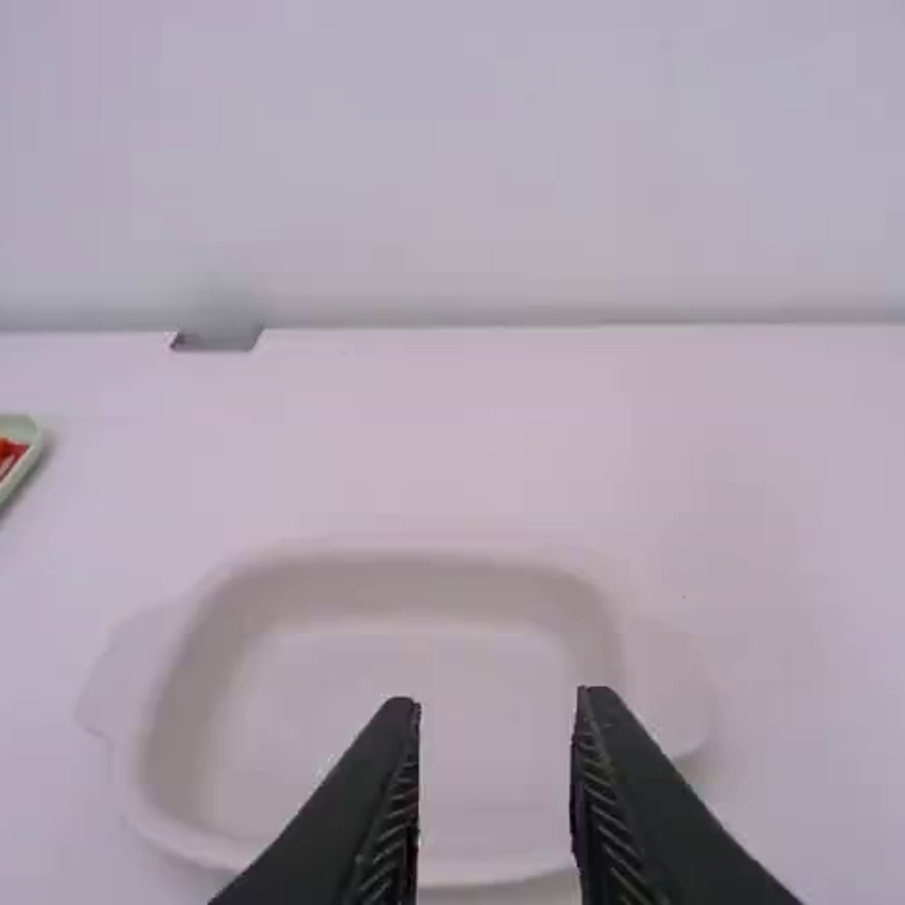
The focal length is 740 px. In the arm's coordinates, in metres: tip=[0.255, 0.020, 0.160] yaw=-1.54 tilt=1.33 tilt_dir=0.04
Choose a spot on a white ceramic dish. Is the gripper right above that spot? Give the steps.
White ceramic dish: at (402, 568)
Where the gripper would land: below the image
Error right in the image ≈ -0.049 m
Error up in the image ≈ 0.180 m
Image right, in the arm's axes = (cos(yaw), sin(yaw)) = (cos(-1.54), sin(-1.54)) = (0.031, -1.000)
Image up, in the arm's axes = (-sin(yaw), cos(yaw)) = (1.000, 0.031)
Move = error right × image right + error up × image up = -0.049 × (0.031, -1.000) + 0.180 × (1.000, 0.031) = (0.178, 0.055) m
Goal = tip + move = (0.255, 0.020) + (0.178, 0.055) = (0.433, 0.075) m
Length of the move = √(0.178² + 0.055²) = 0.186 m
Lined up (within 0.02 m)? 0.186 ≥ 0.02, so no
